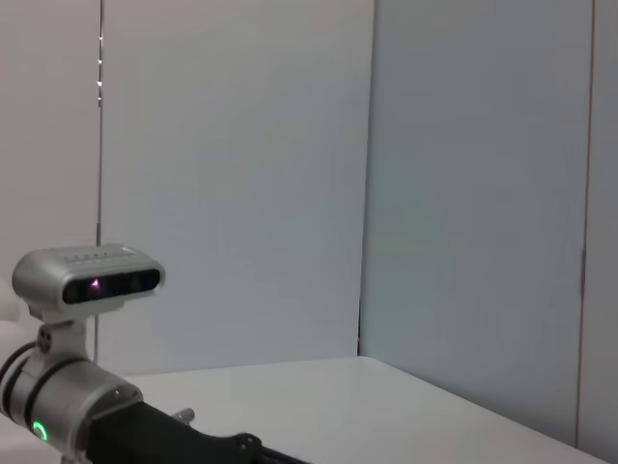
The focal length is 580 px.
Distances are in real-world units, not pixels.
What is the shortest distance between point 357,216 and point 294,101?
208mm

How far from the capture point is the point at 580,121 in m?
0.625

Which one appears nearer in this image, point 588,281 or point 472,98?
point 588,281

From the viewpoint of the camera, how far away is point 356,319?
37.46 inches

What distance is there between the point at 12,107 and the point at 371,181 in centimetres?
51.3

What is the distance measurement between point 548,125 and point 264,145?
15.40 inches

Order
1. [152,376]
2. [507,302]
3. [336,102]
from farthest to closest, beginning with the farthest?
1. [336,102]
2. [152,376]
3. [507,302]

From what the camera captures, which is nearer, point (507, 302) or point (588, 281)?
point (588, 281)

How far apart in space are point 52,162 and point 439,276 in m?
0.524

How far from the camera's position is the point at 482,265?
0.740 m

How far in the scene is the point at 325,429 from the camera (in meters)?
0.616

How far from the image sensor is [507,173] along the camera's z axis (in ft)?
2.319

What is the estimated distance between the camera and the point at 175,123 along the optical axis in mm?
797

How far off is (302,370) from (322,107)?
395mm

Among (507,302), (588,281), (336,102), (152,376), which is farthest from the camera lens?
(336,102)

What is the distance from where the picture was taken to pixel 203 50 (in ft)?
2.647

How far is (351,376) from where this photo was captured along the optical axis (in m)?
0.823

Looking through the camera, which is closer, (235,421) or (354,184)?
(235,421)

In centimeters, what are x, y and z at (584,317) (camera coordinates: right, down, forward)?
(28.3, 8.8, 62.1)

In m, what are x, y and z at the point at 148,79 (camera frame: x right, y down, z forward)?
(-0.221, -0.203, 0.777)

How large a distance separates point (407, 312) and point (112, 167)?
1.503 ft

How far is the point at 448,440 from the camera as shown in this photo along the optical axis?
60.0 centimetres

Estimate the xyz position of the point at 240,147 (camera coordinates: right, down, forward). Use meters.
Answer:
(-0.107, -0.124, 0.843)
